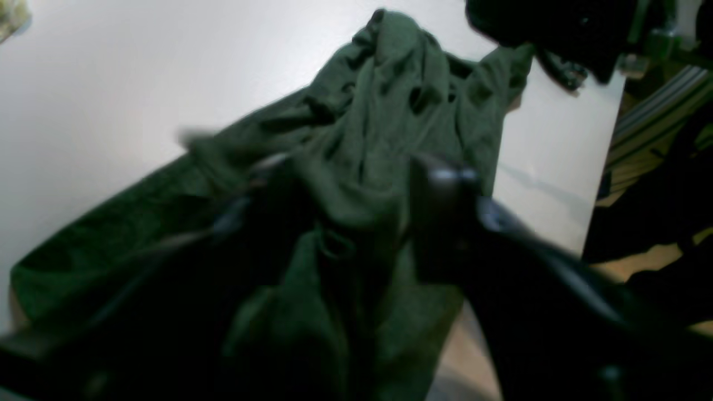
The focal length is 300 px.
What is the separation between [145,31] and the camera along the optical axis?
229mm

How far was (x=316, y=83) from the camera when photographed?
23.7 cm

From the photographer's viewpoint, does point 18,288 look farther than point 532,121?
No

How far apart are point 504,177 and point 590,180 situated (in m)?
0.097

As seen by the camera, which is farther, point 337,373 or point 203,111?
point 203,111

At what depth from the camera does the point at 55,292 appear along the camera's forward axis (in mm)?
151

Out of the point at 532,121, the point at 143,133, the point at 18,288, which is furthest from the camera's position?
the point at 532,121

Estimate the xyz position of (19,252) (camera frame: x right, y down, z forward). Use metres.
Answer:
(-0.178, 0.025, 0.154)

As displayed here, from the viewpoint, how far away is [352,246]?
18.2 centimetres

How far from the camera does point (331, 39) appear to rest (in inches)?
10.88

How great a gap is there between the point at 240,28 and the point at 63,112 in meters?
0.141

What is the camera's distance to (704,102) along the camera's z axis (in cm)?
45.2

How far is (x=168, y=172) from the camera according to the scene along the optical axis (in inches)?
7.41

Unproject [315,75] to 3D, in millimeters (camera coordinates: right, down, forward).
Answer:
(-39, -108, 254)

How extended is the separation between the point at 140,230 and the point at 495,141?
0.252 meters

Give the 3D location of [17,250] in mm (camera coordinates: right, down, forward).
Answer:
(-180, 24, 154)

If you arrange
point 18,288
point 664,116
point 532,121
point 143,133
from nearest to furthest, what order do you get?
point 18,288, point 143,133, point 532,121, point 664,116

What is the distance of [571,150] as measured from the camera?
297 mm

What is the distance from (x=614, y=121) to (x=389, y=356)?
362 mm

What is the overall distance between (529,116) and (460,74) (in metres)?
0.092

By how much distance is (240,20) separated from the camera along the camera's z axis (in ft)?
0.844

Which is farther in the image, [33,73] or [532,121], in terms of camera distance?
[532,121]

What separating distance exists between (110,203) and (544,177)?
32.7cm
